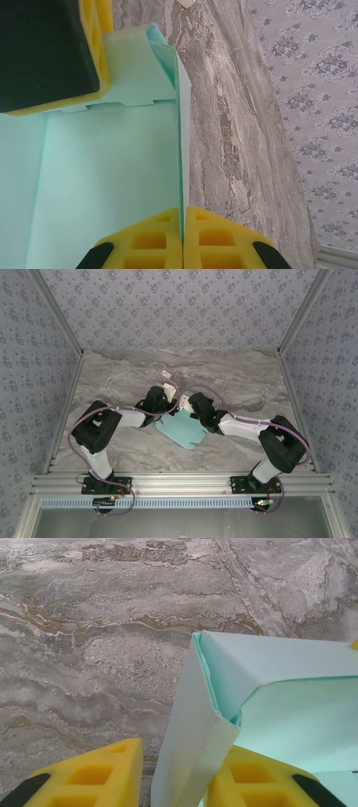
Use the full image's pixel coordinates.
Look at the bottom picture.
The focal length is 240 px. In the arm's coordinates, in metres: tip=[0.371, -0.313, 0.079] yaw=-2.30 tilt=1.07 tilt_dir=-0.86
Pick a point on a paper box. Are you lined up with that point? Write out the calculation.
Paper box: at (194, 734)
Going straight down, the gripper lands at: (169, 751)
Gap right in the image ≈ 0.001 m
Gap up in the image ≈ -0.002 m
Image right, in the arm's axes = (cos(yaw), sin(yaw)) = (cos(-2.30), sin(-2.30)) = (-0.666, -0.746)
Image up, in the arm's axes = (-sin(yaw), cos(yaw)) = (0.746, -0.666)
Move = gap right × image right + gap up × image up = 0.001 × (-0.666, -0.746) + (-0.002) × (0.746, -0.666) = (-0.002, 0.001) m
Goal = tip + move = (0.371, -0.313) + (-0.002, 0.001) = (0.369, -0.312) m
Distance to move = √((-0.002)² + 0.001²) = 0.002 m
Lined up (within 0.02 m)? 0.002 < 0.02, so yes
